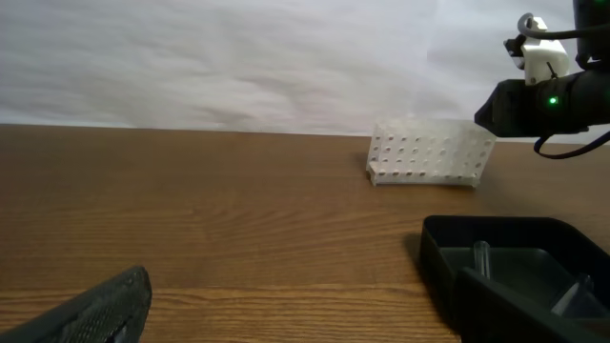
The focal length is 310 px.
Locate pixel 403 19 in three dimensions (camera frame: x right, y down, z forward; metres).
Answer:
(0.185, -0.269, 0.539)

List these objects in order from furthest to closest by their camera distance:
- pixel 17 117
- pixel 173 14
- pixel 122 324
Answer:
pixel 17 117 → pixel 173 14 → pixel 122 324

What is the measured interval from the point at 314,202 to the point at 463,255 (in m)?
0.197

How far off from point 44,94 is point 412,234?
26.72 inches

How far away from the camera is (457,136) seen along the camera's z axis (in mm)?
462

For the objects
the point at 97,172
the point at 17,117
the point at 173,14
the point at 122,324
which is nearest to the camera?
the point at 122,324

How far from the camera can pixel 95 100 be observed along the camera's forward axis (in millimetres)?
580

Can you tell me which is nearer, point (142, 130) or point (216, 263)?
point (216, 263)

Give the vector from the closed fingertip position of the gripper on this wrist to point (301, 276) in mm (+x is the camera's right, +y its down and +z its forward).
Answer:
(3, 73, 224)

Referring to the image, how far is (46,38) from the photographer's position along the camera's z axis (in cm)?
52.0

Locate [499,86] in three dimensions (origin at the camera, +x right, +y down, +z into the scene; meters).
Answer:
(0.237, -0.101, 0.360)

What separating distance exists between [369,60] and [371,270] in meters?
0.396

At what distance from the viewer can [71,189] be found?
1.391ft

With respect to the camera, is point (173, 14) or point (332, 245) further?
point (173, 14)

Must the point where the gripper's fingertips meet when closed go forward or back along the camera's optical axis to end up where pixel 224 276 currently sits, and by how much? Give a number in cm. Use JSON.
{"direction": "forward", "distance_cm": 21.7}

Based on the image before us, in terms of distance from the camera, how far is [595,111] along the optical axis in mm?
288

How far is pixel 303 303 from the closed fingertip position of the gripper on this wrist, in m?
0.215

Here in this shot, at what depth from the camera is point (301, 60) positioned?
0.563 m

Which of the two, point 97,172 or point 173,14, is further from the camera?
point 173,14

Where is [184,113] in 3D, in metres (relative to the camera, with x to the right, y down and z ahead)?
(-0.223, -0.115, 0.604)

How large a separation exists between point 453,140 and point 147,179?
1.518 feet

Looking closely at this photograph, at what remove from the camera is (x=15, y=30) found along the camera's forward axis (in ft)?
1.673

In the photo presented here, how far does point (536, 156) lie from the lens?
0.630 m

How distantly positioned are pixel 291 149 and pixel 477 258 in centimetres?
34.6

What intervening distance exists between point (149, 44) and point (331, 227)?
1.453 feet

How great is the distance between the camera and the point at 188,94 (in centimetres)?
58.5

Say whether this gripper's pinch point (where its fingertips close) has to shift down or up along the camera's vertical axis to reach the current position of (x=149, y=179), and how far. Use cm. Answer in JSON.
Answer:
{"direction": "up", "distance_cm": 2.5}
